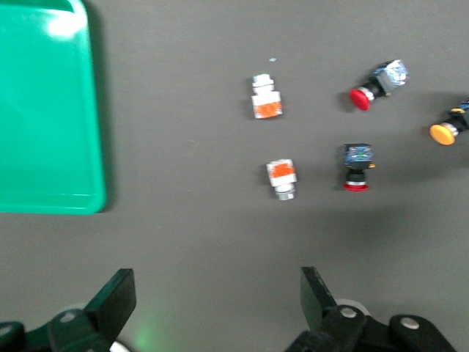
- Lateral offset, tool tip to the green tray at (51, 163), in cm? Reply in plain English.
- That's 29.8 cm to the left.
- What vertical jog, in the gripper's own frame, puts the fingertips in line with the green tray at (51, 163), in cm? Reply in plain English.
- The green tray at (51, 163) is 6.2 cm up.
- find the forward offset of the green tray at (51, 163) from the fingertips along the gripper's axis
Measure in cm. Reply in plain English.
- 31.0 cm.
